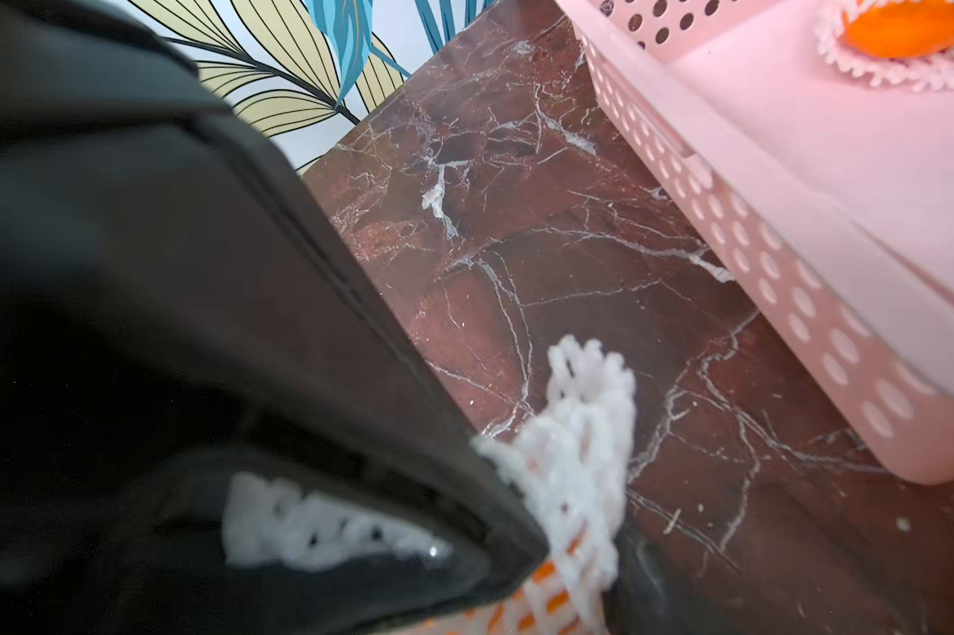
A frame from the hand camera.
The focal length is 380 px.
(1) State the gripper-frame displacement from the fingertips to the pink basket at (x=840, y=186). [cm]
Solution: The move is 15.8 centimeters to the right, 5.7 centimeters up and 10.1 centimeters forward.
